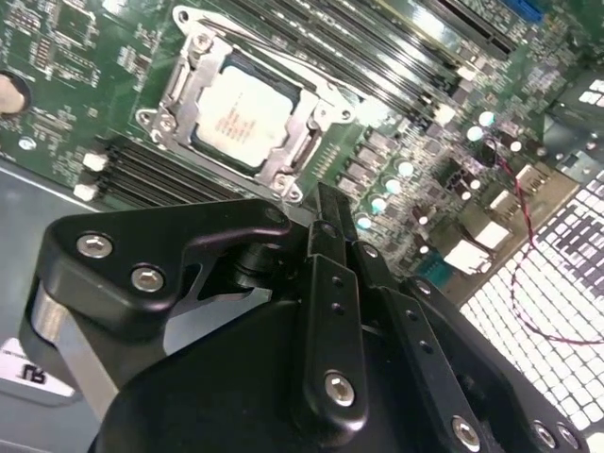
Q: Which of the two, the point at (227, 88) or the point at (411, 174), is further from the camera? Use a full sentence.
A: In this photo, of the point at (227, 88) and the point at (411, 174), the more distant one is the point at (411, 174).
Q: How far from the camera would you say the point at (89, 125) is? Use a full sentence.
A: From the viewpoint of this photo, the point at (89, 125) is 20.7 centimeters away.
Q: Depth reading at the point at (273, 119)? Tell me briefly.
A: The depth of the point at (273, 119) is 20.0 centimeters.
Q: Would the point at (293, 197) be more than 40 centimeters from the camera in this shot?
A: no
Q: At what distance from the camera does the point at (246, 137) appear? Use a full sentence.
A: In this image, the depth of the point at (246, 137) is roughly 20.4 centimeters.
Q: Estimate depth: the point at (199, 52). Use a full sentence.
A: Along the camera's viewing axis, the point at (199, 52) is 18.4 centimeters out.
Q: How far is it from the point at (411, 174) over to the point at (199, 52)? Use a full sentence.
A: Measured in 3D, the distance from the point at (411, 174) to the point at (199, 52) is 13.6 centimeters.
